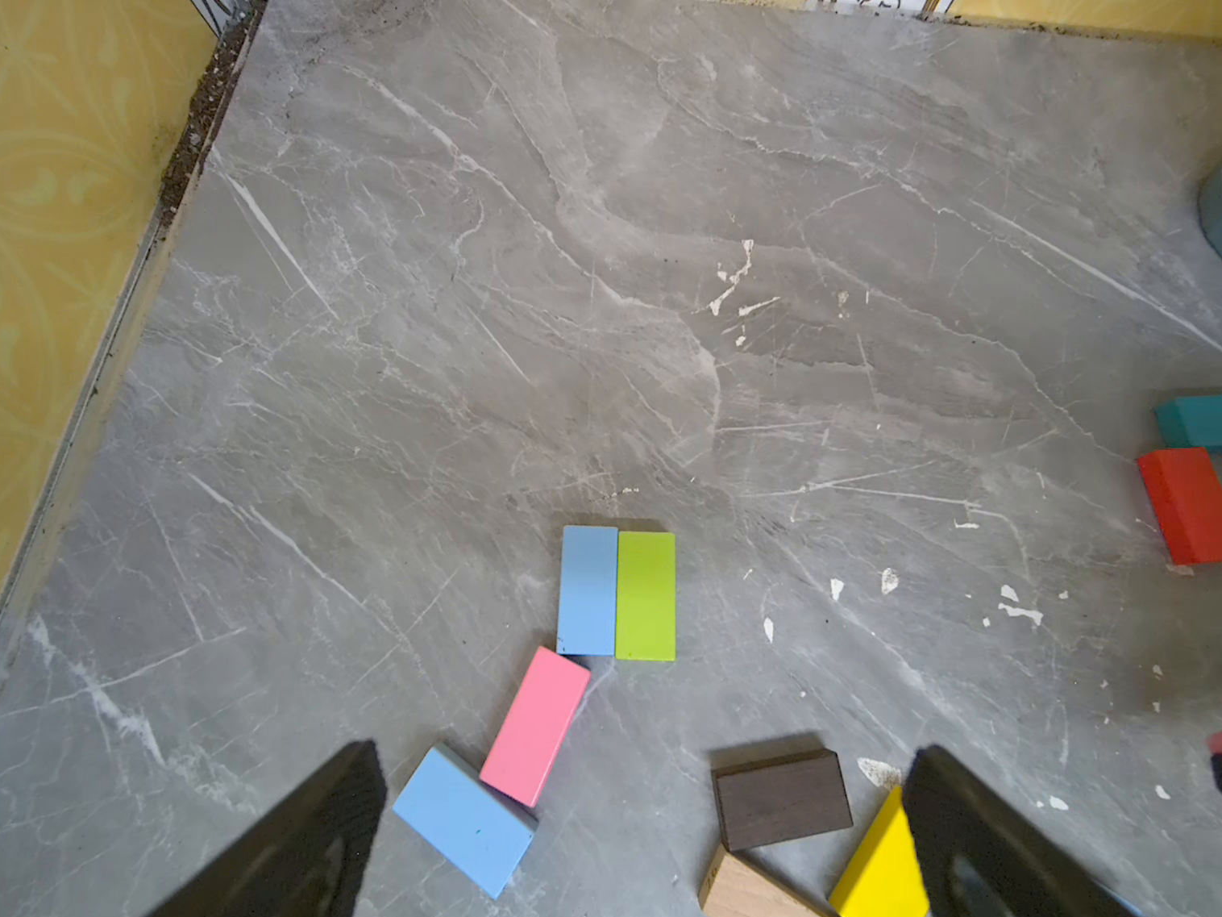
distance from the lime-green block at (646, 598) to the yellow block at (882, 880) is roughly 16 centimetres
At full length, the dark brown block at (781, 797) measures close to 6 centimetres.
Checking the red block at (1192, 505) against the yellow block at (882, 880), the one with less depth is the yellow block.
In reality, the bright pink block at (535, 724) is 3 centimetres wide.
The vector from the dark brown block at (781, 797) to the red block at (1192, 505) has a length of 28 centimetres.
